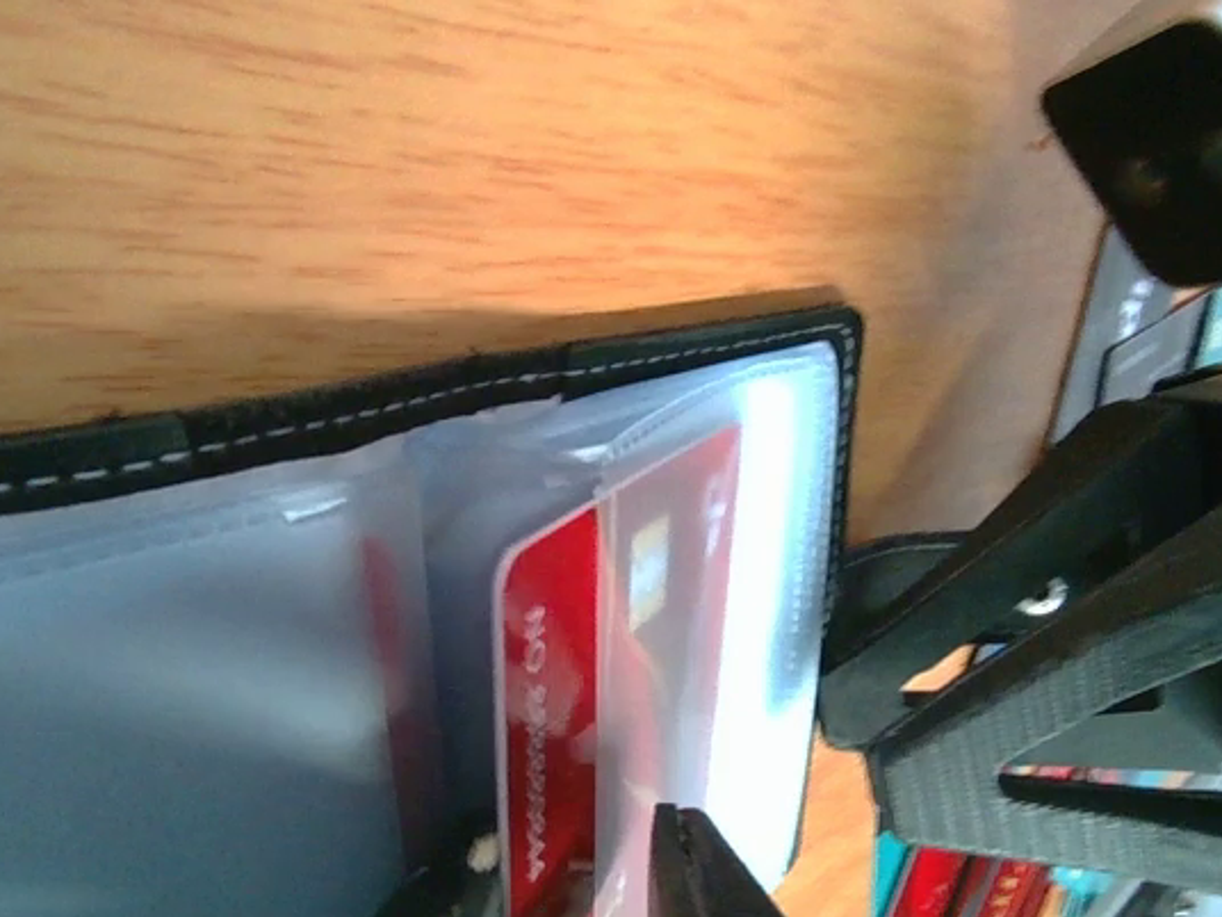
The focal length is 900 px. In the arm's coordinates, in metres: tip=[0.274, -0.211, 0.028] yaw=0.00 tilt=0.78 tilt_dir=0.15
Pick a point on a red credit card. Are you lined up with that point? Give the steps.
Red credit card: pixel (557, 731)
Spot straight below the gripper: (582, 856)
Offset right in the picture ≈ -0.003 m
Offset up in the picture ≈ 0.016 m
Picture right, in the arm's axes = (cos(yaw), sin(yaw)) = (cos(0.00), sin(0.00)) = (1.000, 0.000)
Picture up, in the arm's axes = (-sin(yaw), cos(yaw)) = (0.000, 1.000)
Move = offset right · picture right + offset up · picture up = -0.003 · (1.000, 0.000) + 0.016 · (0.000, 1.000) = (-0.003, 0.016) m
New position = tip + move = (0.274, -0.211) + (-0.003, 0.016) = (0.271, -0.195) m
Length of the move = √((-0.003)² + 0.016²) = 0.016 m
Lined up (within 0.02 m)? 0.016 < 0.02, so yes
